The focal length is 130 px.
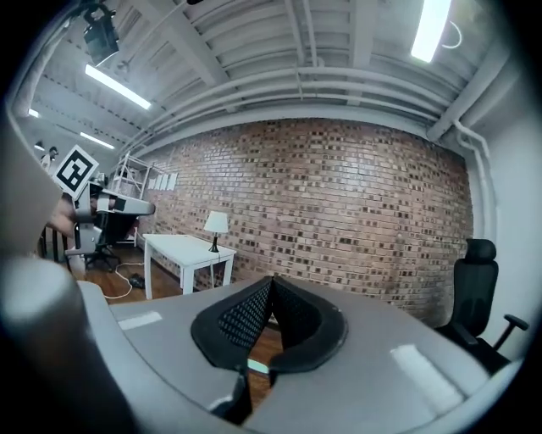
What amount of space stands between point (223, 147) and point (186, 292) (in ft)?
5.573

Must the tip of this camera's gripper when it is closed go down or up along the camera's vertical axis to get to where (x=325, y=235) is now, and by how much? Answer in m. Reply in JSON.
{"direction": "down", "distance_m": 0.137}

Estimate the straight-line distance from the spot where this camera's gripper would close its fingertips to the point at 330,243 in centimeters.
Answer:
111.4

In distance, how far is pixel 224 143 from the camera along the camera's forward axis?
158.0 centimetres

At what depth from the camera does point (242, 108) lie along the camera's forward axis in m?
1.576

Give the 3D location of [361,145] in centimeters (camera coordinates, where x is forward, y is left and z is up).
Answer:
(109.0, -92.5, 71.6)

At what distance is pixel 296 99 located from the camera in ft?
4.398

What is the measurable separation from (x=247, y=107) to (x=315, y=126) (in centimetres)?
108.1

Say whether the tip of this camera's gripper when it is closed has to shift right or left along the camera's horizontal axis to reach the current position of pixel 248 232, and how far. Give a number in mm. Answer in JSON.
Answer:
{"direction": "left", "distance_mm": 239}

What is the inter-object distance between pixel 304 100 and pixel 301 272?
2048mm

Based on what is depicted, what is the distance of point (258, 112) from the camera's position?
1495 millimetres

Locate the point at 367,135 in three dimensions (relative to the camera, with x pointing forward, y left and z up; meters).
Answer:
(1.078, -1.042, 0.860)

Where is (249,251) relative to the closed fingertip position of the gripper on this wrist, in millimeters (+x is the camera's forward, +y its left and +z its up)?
(1159, 228, -328)

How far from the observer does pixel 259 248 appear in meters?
1.240

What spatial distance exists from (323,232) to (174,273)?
208.4cm

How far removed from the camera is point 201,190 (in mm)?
1567

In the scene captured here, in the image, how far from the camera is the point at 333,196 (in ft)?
3.656

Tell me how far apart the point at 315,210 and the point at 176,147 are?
8.886ft

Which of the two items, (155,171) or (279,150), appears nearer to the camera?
(279,150)

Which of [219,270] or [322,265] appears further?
[219,270]

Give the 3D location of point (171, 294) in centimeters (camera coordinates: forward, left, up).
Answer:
(119.2, 125.5, -100.3)

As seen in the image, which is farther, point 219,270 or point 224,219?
point 219,270

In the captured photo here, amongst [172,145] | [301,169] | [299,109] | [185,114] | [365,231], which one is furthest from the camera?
[172,145]

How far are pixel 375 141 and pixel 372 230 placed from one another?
94.2 centimetres

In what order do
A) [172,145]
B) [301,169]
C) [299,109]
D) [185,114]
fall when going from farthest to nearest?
1. [172,145]
2. [185,114]
3. [299,109]
4. [301,169]

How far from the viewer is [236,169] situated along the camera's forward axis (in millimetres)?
1448

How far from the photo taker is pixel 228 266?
3.989 ft
